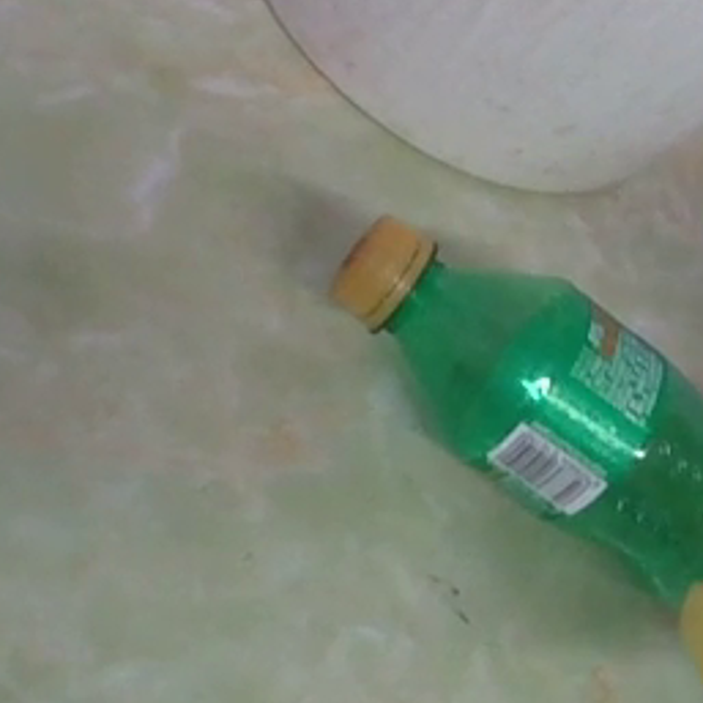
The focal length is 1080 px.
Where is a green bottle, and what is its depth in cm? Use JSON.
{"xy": [542, 392], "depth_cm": 29.2}
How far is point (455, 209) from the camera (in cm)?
38.5
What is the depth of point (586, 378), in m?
0.297
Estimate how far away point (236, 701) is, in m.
0.265
